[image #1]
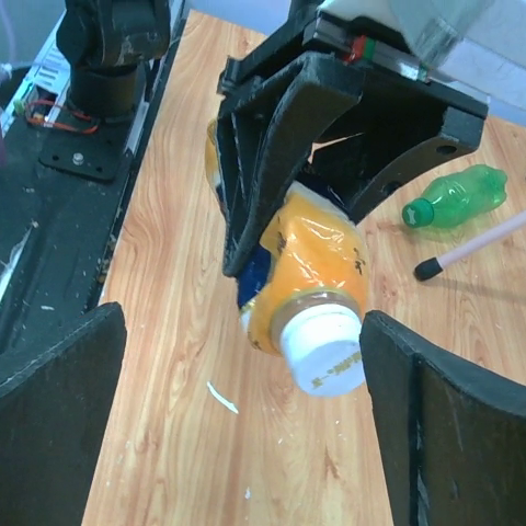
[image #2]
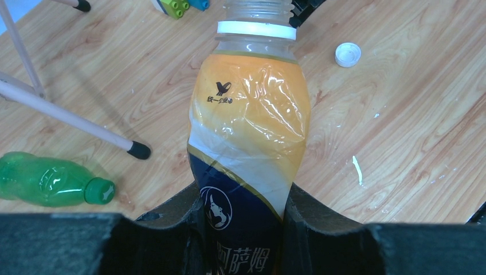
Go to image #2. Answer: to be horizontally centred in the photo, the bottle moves right.
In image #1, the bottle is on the right.
